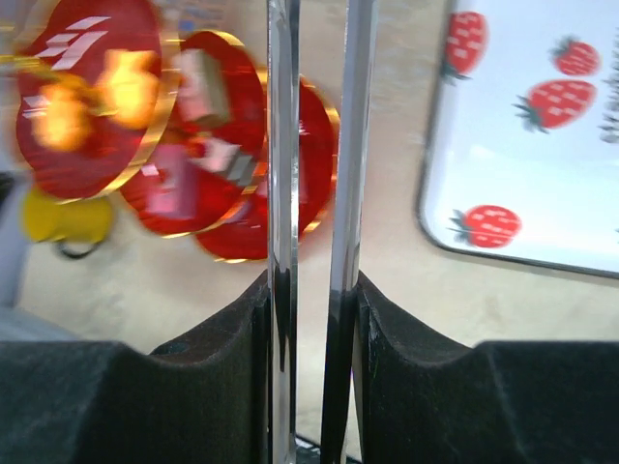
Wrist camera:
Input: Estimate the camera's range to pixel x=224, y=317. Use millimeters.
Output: 96mm
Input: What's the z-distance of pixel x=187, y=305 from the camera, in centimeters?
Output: 51.0cm
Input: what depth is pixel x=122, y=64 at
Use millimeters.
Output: 252mm
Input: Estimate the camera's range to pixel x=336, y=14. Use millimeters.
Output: 457mm
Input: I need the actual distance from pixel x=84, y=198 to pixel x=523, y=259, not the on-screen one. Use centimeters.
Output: 36.5cm
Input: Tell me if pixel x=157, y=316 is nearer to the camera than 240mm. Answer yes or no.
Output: no
